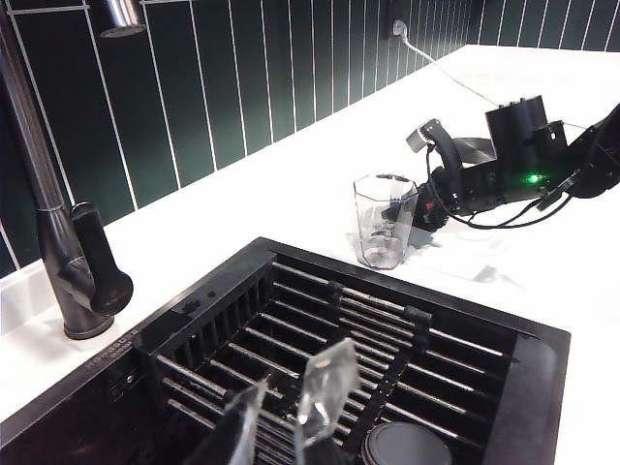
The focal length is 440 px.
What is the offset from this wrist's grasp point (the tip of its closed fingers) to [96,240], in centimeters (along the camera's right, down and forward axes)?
(-17.6, -3.2, 27.3)

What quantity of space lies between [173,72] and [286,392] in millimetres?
423

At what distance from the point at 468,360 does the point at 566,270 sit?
18.8cm

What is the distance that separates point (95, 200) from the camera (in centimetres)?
52.2

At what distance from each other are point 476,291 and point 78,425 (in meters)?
0.433

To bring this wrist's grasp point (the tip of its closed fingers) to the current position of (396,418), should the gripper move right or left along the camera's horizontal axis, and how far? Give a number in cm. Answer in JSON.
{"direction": "right", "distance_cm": 8.9}

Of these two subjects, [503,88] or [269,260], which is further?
[503,88]

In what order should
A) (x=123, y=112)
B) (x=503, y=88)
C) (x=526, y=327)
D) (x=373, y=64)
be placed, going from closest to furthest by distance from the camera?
1. (x=526, y=327)
2. (x=123, y=112)
3. (x=373, y=64)
4. (x=503, y=88)

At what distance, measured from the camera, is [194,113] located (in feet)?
2.044

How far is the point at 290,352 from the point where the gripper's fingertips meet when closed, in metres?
0.444

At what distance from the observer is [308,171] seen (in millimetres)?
839

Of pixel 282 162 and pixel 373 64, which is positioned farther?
pixel 373 64

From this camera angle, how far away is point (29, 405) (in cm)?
37.6

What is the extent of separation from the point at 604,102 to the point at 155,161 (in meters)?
1.178

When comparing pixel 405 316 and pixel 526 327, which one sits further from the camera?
pixel 405 316

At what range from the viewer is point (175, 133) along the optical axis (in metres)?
0.603

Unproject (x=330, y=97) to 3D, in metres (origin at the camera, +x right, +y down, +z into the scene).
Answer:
(0.026, -0.291, 0.940)

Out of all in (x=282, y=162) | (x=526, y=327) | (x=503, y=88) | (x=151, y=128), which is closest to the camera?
(x=526, y=327)

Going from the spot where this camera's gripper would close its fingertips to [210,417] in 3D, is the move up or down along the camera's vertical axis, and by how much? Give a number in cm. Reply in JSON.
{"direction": "down", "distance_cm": 14.4}

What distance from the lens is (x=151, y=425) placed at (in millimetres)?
480

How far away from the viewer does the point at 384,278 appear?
0.530m

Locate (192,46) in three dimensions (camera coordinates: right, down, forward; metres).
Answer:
(-0.169, -0.250, 0.592)

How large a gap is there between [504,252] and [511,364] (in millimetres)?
216

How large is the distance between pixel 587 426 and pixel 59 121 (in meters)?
0.580

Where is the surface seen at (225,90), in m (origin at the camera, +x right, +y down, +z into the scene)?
(-0.140, -0.216, 0.664)

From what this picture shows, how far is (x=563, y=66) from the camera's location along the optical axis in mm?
1506

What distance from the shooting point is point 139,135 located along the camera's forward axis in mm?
553
